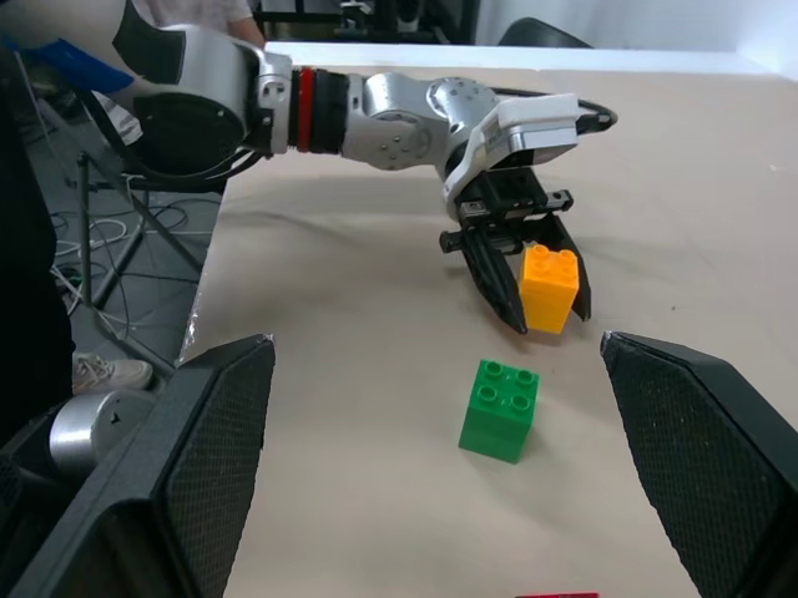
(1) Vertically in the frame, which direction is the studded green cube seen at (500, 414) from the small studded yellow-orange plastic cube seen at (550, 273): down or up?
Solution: down
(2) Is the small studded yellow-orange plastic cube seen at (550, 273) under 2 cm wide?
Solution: no
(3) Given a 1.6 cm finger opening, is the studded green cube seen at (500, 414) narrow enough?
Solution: no
